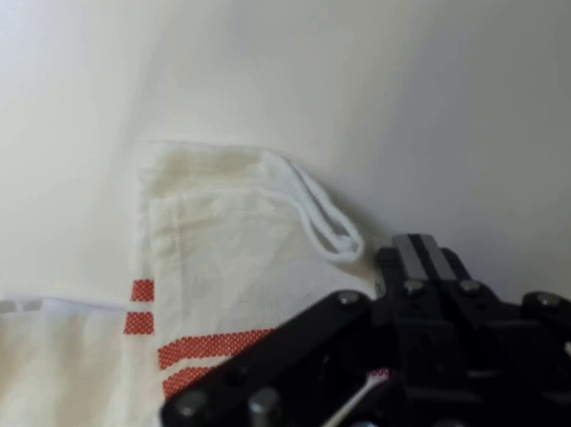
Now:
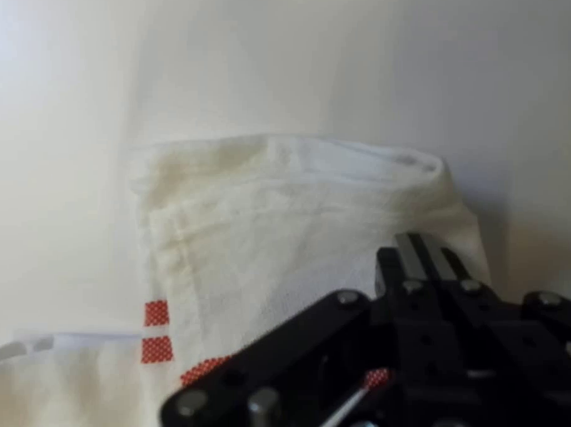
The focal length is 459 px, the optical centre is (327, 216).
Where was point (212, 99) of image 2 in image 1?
[225, 111]
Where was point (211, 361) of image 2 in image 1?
[188, 339]
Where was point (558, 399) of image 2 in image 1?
on the gripper
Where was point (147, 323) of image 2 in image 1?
[134, 298]
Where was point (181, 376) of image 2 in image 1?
[159, 350]
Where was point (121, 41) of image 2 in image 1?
[151, 46]
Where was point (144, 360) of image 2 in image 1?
[126, 331]
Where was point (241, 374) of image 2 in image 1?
on the gripper
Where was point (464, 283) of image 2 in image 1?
on the gripper
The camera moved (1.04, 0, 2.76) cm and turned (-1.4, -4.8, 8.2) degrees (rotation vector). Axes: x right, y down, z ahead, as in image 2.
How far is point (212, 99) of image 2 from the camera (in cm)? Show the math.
In image 1: (225, 111)
Lens distortion: small
With the camera's turn undone = (225, 111) rotated by (1.4, 4.8, -8.2) degrees = (250, 114)
Disparity in x = 250 − 212 = 38 px
Pixels from centre = 250 − 327 = -77 px
Depth = (focal length × move right − pixels from centre × move ahead) / disparity = (459 × 1.04 − (-77) × 2.76) / 38 = (477.36 − (-212.52)) / 38 = 689.88 / 38 = 18.2 cm
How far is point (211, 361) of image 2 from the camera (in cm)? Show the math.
In image 1: (188, 339)
Lens distortion: small
With the camera's turn undone = (188, 339) rotated by (1.4, 4.8, -8.2) degrees = (247, 340)
Disparity in x = 247 − 211 = 36 px
Pixels from centre = 247 − 327 = -80 px
Depth = (focal length × move right − pixels from centre × move ahead) / disparity = (459 × 1.04 − (-80) × 2.76) / 36 = (477.36 − (-220.8)) / 36 = 698.16 / 36 = 19.4 cm
